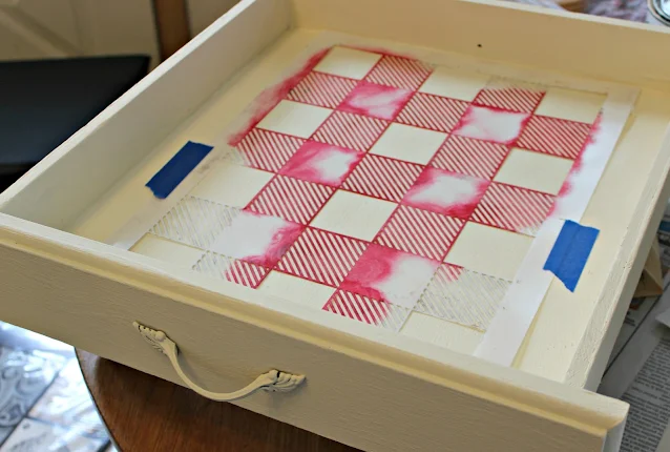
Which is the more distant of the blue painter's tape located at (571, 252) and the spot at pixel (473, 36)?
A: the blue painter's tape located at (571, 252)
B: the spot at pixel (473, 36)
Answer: B: the spot at pixel (473, 36)
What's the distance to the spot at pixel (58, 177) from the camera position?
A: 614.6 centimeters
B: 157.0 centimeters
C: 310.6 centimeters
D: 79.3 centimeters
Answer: D: 79.3 centimeters
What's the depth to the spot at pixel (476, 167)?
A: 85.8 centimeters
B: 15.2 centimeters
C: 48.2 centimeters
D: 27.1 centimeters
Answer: A: 85.8 centimeters
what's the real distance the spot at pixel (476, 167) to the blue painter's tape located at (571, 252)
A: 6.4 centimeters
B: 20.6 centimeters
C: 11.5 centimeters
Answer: C: 11.5 centimeters
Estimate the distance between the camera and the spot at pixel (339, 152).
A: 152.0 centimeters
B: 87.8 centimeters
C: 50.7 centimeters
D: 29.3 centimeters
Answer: B: 87.8 centimeters
